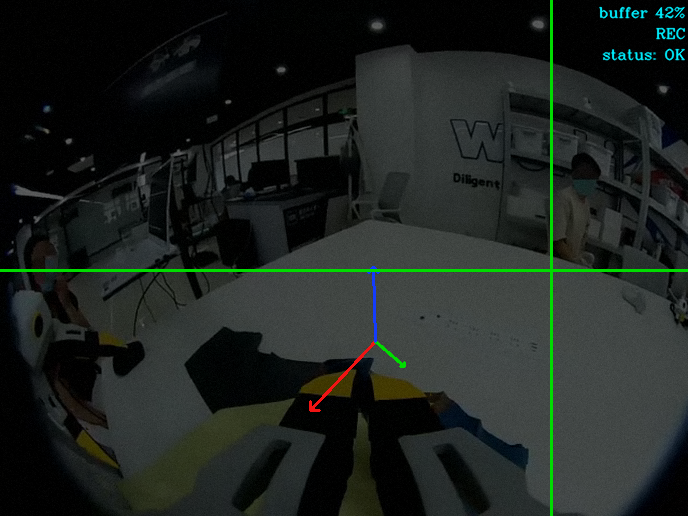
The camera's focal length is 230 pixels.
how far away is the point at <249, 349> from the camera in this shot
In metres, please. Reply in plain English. The depth of the point at <249, 349> is 0.33 m.
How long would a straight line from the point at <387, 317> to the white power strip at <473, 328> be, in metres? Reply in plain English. Straight-line distance, the point at <387, 317> to the white power strip at <473, 328>: 0.16 m.
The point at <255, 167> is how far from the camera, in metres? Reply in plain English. In this image, the depth of the point at <255, 167> is roughly 2.37 m.
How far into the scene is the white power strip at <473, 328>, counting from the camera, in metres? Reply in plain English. The camera is separated from the white power strip at <473, 328> by 0.37 m.
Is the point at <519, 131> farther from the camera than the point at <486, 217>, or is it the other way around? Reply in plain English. From the camera's viewpoint, the farther of the point at <519, 131> and the point at <486, 217> is the point at <486, 217>.
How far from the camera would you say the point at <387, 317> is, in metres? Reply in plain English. In this image, the depth of the point at <387, 317> is roughly 0.42 m.
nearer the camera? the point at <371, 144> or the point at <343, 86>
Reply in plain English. Comparing how far the point at <371, 144> and the point at <343, 86> are from the camera, the nearer is the point at <371, 144>.
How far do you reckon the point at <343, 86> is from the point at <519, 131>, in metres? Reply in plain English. From the point at <343, 86> to the point at <519, 131> it is 2.68 m.
